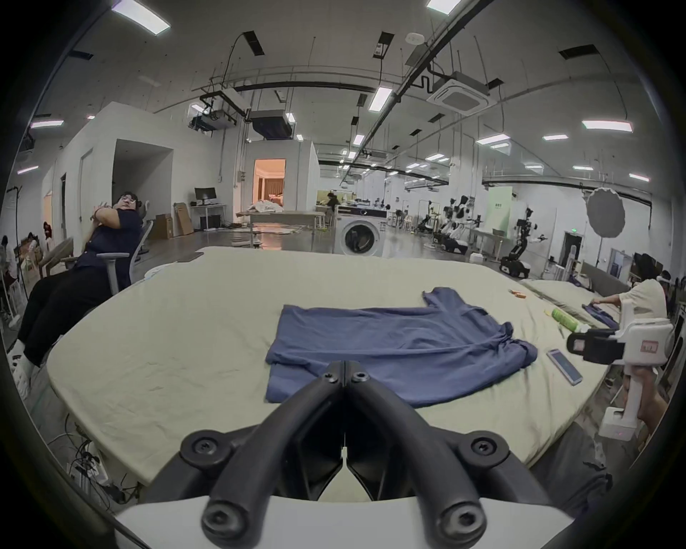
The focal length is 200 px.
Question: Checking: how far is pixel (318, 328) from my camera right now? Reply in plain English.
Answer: About 479 mm.

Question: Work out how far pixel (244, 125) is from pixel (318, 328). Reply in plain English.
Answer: Around 7615 mm, point to point.

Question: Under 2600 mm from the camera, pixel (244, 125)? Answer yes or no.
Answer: no

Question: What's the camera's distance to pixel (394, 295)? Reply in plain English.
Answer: Somewhere near 713 mm.

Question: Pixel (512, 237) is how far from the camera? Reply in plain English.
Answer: 3657 mm from the camera.

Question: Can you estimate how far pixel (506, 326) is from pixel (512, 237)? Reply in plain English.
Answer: It's about 4884 mm.

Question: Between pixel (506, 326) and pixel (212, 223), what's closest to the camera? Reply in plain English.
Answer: Pixel (506, 326).

